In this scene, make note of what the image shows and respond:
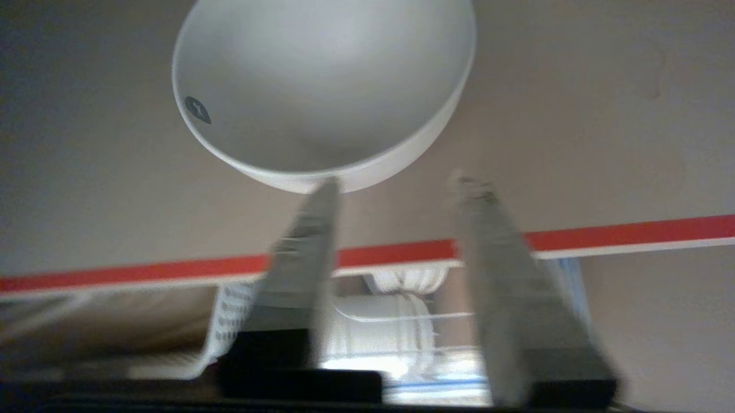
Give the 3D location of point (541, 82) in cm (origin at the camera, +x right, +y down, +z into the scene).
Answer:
(9.0, -6.6, 19.2)

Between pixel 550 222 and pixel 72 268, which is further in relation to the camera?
pixel 72 268

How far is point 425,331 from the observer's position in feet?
1.182

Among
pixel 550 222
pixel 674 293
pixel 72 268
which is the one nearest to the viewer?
pixel 550 222

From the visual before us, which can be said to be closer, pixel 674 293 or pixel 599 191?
pixel 599 191

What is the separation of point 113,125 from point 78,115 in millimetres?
29

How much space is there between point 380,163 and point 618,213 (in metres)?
0.113

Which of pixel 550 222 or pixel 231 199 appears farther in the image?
pixel 231 199

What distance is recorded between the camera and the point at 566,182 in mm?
173

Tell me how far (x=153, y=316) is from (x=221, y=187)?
26.7 centimetres

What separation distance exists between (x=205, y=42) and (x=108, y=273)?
5.09 inches

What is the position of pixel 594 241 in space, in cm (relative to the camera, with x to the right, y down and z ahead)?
(9.9, 1.4, 16.2)

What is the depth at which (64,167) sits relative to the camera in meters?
0.221

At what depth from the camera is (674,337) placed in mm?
249

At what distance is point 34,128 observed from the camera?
23.5 cm

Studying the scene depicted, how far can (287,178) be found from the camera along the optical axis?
0.427 feet

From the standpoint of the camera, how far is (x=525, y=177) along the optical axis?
0.581ft

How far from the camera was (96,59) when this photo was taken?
24.9cm

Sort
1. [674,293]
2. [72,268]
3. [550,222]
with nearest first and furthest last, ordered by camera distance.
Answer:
[550,222] < [72,268] < [674,293]

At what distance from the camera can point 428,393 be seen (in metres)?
0.329

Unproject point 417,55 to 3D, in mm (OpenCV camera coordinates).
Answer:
(22, -70, 168)

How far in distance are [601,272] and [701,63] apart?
20.0cm

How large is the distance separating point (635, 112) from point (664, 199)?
0.150ft
